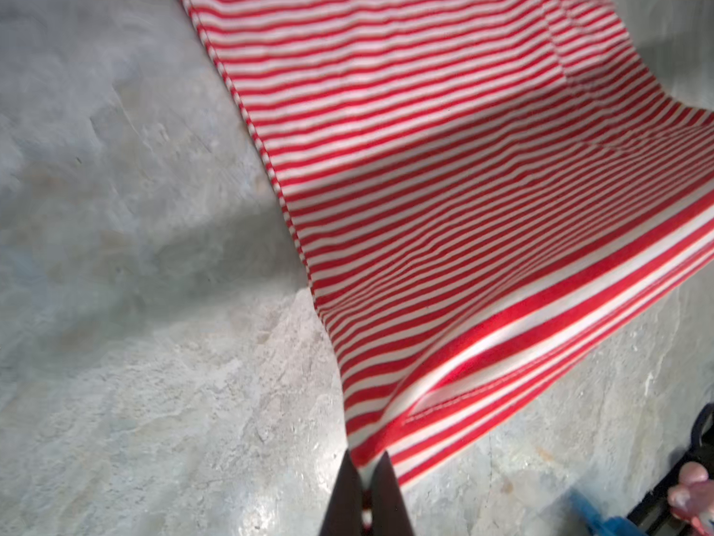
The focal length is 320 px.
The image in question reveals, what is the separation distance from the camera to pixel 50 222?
170 mm

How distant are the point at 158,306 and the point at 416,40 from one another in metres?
0.243

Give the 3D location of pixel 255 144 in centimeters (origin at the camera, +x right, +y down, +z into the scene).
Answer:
(-6.4, -7.2, 20.5)

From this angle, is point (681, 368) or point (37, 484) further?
point (681, 368)

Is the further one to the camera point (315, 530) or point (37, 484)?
point (315, 530)

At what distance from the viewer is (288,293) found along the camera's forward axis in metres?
0.204

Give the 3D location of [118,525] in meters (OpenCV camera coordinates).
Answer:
(-0.126, 0.127, 0.167)

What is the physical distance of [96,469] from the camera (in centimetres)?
16.6

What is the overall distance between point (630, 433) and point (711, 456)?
96 millimetres

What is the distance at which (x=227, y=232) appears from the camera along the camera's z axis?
0.197 m

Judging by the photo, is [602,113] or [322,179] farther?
[602,113]

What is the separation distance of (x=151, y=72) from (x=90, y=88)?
1.28 inches

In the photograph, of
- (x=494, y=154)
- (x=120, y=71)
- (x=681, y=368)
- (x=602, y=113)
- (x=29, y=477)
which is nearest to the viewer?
(x=29, y=477)

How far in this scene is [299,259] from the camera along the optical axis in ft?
0.683

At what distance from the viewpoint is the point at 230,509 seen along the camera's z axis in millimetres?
183

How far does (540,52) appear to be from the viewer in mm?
278

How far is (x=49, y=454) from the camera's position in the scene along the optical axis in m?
0.161

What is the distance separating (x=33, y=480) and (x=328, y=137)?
236mm

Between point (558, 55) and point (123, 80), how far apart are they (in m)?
0.332

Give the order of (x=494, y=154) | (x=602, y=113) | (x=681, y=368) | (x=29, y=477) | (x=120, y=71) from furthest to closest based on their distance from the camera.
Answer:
1. (x=681, y=368)
2. (x=602, y=113)
3. (x=494, y=154)
4. (x=120, y=71)
5. (x=29, y=477)

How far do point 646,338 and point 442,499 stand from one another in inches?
9.83

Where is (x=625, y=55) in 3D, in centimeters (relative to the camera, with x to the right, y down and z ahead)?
(26.0, -19.2, 31.3)

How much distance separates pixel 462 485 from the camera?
0.231 meters
